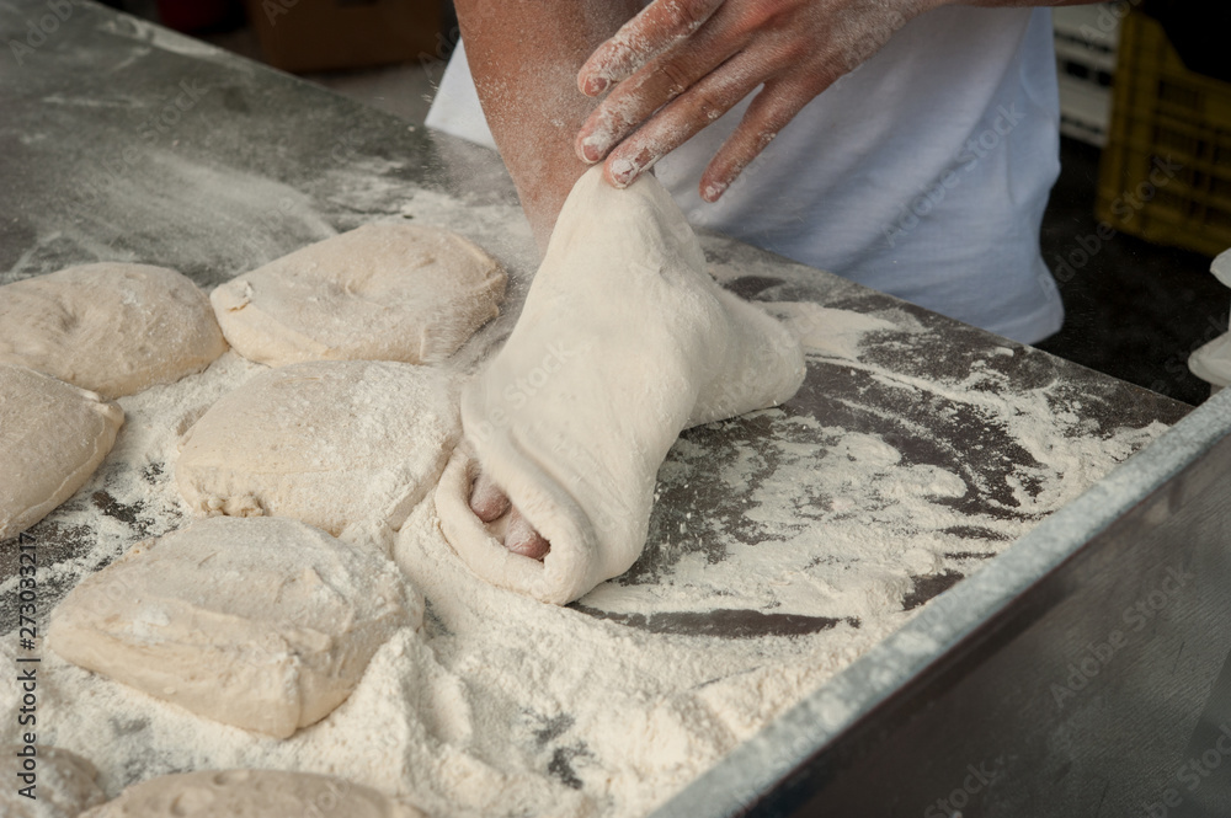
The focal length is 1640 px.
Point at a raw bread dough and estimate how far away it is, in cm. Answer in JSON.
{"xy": [606, 388], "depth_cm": 111.5}
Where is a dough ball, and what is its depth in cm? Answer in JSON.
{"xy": [236, 621], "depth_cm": 98.8}
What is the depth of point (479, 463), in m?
1.131
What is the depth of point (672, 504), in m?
1.154
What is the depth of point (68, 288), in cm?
129.9
